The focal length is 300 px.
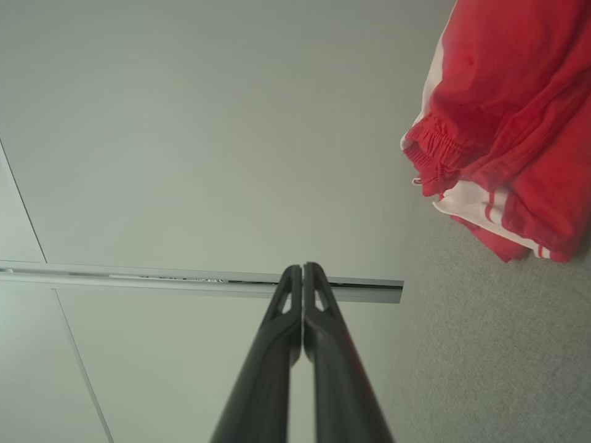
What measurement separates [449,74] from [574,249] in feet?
0.52

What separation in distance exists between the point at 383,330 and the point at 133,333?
0.69m

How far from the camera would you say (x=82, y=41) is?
612 mm

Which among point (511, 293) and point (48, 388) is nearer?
point (511, 293)

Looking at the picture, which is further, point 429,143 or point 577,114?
point 429,143

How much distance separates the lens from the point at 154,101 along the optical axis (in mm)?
643

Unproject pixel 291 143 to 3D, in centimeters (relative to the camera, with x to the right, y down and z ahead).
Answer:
(-0.8, -16.8, 66.6)

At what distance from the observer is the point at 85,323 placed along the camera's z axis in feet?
2.72

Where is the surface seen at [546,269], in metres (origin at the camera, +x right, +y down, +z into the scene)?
(0.181, 0.034, 0.209)

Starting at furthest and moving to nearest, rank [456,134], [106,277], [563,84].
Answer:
[106,277]
[456,134]
[563,84]

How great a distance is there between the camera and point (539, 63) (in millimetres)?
191

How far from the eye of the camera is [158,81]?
0.63 metres

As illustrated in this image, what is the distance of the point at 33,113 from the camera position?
649 mm

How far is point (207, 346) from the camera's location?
844mm

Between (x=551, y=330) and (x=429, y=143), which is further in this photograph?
(x=429, y=143)

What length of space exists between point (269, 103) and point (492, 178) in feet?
1.61

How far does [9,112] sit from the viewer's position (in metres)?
0.65

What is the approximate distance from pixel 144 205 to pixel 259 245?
0.908ft

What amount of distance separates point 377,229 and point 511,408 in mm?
527

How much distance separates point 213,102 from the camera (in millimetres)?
625

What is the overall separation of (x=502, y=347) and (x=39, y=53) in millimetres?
895

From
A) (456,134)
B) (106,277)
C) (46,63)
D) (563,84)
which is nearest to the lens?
(563,84)

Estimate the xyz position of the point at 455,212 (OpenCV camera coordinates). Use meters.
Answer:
(0.163, -0.009, 0.307)
